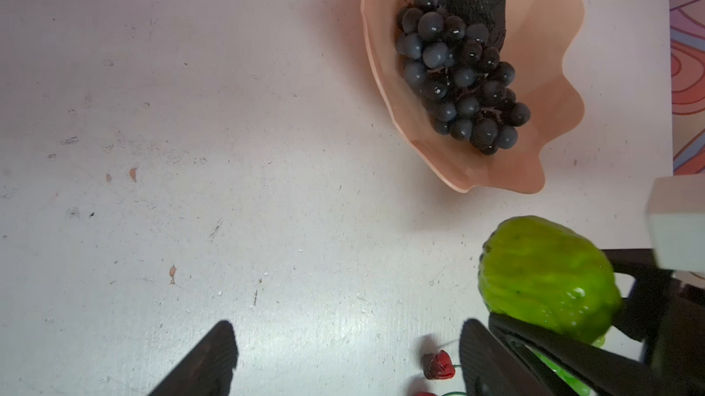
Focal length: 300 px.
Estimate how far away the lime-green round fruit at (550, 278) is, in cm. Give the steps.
True size ≈ 5.7 cm
Edge pixels: (536, 324), (567, 228)
Size in the image = √((567 - 536)² + (324 - 228)²) = 101 px
Depth = focal length × true size / size in the image = 300 × 5.7 / 101 = 16.9 cm
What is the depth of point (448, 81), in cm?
24.3
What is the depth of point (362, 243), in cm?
25.7
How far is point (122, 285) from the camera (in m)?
0.183
